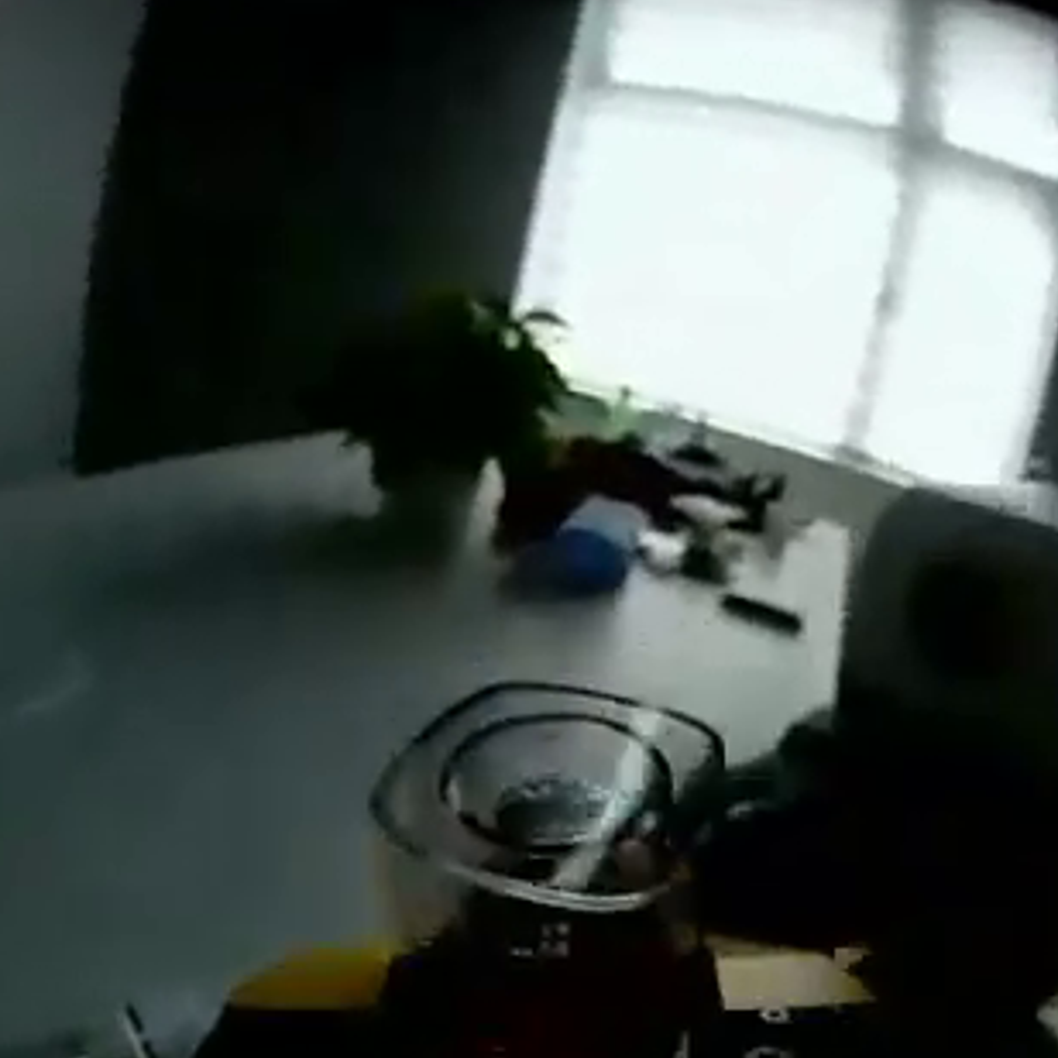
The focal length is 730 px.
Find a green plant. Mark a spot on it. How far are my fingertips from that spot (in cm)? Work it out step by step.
Where the fingertips would meet: at (505, 913), depth ≈ 12.4 cm
Green plant: at (444, 386), depth ≈ 90.5 cm
Forward = object depth − fingertip depth = 90.5 − 12.4 = 78.1 cm
Right of the fingertips ≈ -9.4 cm
Down from the fingertips ≈ -36.9 cm
Distance = √(forward² + right² + down²) = √(78.1² + (-9.4)² + (-36.9)²) = 86.9 cm
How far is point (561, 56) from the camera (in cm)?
189.4
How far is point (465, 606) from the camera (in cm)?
83.1
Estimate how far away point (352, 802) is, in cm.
48.7
